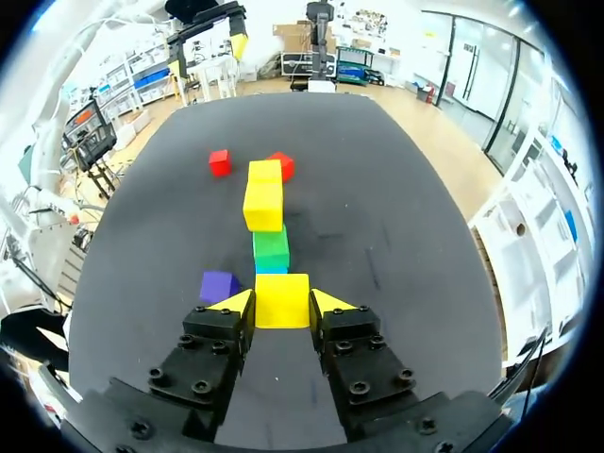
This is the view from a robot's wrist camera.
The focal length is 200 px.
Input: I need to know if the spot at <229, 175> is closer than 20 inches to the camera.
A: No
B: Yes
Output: B
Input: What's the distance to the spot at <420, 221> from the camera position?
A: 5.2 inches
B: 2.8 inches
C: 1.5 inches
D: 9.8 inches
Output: D
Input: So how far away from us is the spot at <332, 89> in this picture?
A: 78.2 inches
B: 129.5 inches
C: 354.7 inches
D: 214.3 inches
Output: A
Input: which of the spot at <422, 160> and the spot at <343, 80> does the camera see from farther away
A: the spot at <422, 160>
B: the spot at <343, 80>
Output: B
